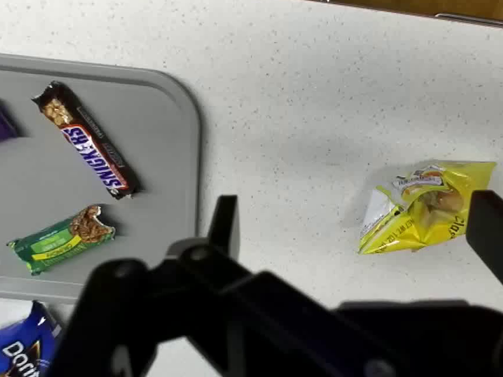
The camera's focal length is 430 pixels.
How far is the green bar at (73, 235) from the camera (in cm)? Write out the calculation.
Actual size ≈ 10.8 cm
Edges: (21, 259), (103, 222)
Size in pixels = √((103 − 21)² + (259 − 222)²) = 90 px
Depth = focal length × actual size / size in pixels = 430 × 10.8 / 90 = 51.6 cm
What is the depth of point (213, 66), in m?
0.420
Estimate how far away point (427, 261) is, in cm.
51.5
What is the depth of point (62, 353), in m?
0.079
